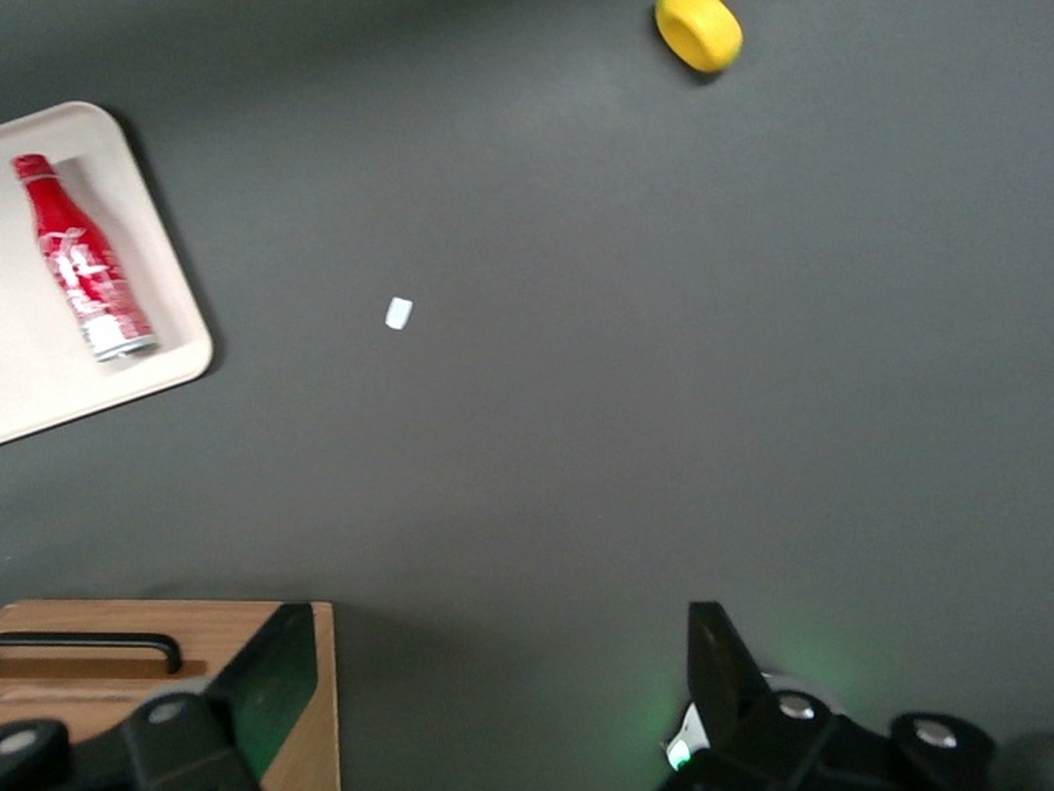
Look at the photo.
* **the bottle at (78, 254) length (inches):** 7.7
